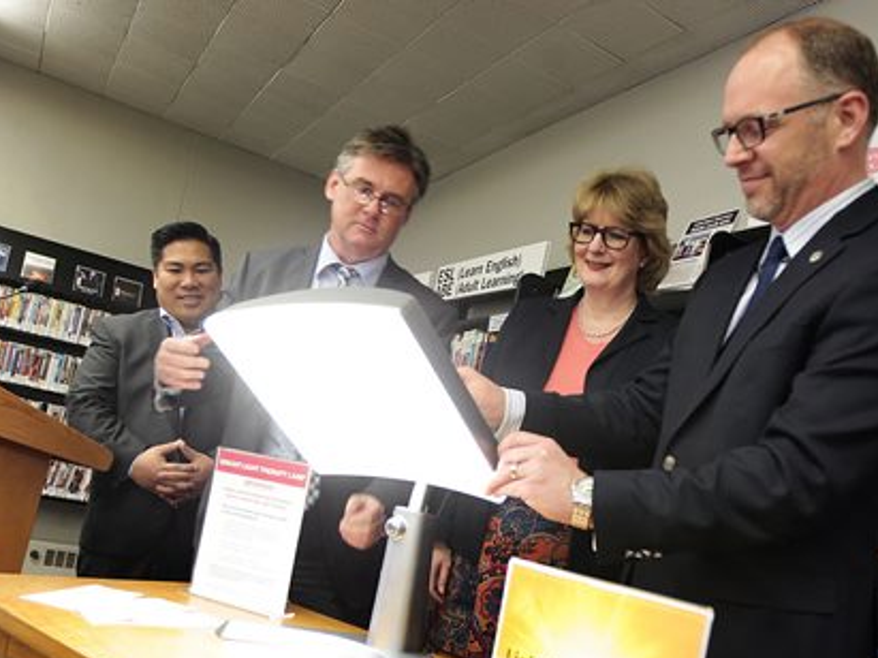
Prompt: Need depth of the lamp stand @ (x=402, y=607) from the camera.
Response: I'd estimate 1.247 metres.

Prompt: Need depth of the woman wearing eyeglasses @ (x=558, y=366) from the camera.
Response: I'd estimate 2.061 metres.

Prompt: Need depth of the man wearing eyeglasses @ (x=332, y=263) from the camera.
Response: I'd estimate 1.920 metres.

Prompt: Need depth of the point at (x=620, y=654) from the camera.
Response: I'd estimate 0.956 metres.

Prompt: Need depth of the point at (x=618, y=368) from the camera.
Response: I'd estimate 1.924 metres.

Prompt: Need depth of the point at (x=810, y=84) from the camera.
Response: I'd estimate 1.359 metres.

